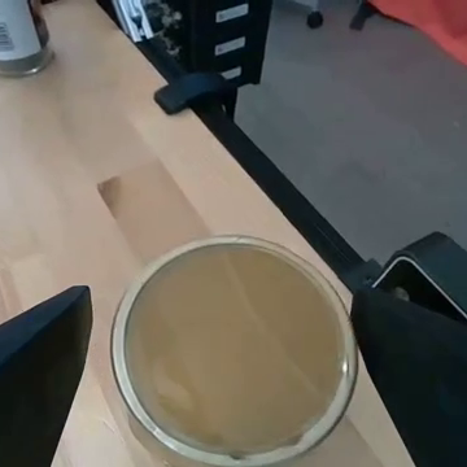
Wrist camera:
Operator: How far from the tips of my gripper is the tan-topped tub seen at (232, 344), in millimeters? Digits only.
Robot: 12
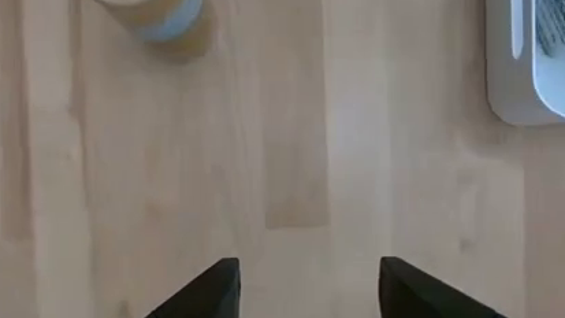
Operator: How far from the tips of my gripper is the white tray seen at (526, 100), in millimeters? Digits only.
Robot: 219
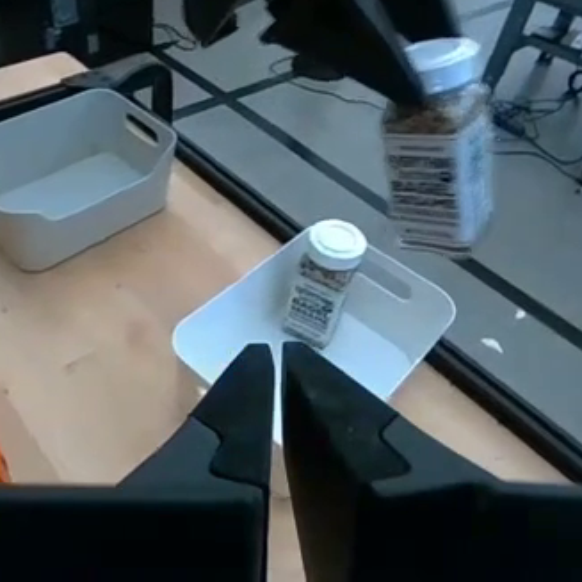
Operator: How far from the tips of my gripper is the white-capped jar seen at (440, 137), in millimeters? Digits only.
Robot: 204
